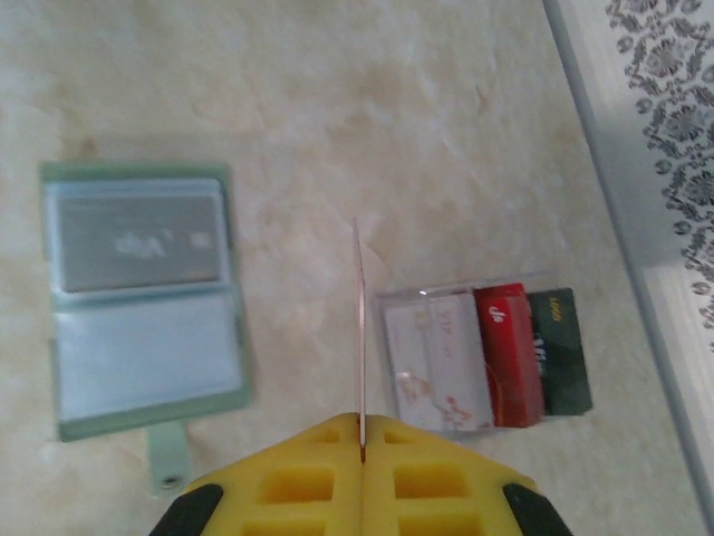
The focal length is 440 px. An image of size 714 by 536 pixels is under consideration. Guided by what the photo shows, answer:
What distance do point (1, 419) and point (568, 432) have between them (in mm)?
408

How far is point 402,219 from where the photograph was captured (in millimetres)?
341

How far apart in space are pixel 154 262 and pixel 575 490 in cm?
38.3

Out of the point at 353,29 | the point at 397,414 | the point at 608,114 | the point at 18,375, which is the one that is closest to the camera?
the point at 18,375

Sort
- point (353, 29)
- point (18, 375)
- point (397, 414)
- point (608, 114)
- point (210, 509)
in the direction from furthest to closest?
point (608, 114) → point (353, 29) → point (397, 414) → point (18, 375) → point (210, 509)

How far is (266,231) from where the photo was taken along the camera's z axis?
0.30 meters

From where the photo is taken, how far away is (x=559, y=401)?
0.977 ft

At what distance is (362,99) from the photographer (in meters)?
0.34

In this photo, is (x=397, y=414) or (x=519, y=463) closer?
(x=397, y=414)

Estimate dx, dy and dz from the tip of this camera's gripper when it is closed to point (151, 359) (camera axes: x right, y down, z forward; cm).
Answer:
(-11.9, 1.4, 15.8)

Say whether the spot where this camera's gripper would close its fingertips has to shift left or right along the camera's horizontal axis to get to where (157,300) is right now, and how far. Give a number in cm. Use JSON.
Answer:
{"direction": "left", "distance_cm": 11.8}

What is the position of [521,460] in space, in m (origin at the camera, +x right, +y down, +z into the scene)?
(0.135, 0.154, 0.358)

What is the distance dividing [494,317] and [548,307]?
0.133 feet

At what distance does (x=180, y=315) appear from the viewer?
261 mm

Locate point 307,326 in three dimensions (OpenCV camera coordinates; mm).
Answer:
(-34, 37, 303)

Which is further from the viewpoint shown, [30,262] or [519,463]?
[519,463]

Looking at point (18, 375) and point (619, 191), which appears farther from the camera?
point (619, 191)

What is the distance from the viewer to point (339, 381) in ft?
1.01

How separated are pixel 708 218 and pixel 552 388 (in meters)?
0.23

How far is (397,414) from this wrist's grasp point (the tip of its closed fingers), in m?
0.24

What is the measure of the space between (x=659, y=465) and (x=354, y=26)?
0.49m

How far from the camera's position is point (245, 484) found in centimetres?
6.4

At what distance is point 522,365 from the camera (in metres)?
0.28

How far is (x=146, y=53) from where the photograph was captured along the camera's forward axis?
0.28 meters

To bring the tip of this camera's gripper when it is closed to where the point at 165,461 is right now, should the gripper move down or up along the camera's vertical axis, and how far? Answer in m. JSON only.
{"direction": "down", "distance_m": 0.070}

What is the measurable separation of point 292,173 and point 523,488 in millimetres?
278

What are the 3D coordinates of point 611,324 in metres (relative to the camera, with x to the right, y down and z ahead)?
(0.243, 0.049, 0.415)
